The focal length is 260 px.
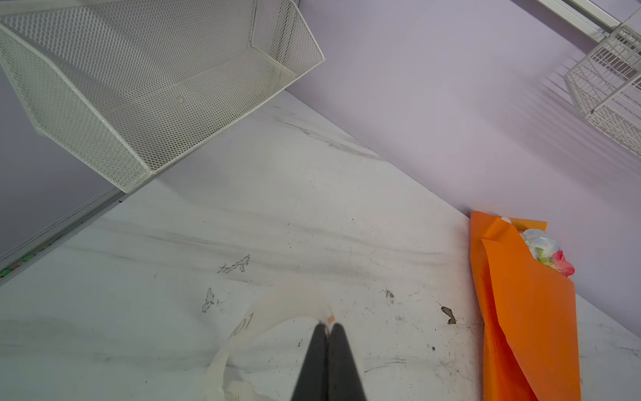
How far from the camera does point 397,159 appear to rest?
0.654 m

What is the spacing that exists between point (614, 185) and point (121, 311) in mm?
836

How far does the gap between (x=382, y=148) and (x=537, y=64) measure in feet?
1.084

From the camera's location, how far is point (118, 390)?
27.1cm

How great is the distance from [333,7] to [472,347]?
0.650 m

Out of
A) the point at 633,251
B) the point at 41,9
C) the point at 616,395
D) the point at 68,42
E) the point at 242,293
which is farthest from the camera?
the point at 633,251

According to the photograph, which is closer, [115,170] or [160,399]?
[115,170]

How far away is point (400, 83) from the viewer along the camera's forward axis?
55.0cm

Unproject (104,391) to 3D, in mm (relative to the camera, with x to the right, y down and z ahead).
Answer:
(-210, 174, 267)

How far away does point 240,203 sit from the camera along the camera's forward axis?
0.435m

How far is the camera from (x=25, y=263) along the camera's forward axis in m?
0.303

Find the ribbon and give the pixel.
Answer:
(283, 308)

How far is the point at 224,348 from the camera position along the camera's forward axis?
1.049ft

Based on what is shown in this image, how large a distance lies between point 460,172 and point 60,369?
2.331ft

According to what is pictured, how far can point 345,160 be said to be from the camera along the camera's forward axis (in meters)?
0.584

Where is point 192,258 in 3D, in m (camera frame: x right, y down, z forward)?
(-0.173, 0.073, 0.362)

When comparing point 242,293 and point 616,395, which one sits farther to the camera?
point 616,395

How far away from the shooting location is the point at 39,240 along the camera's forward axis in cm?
31.8
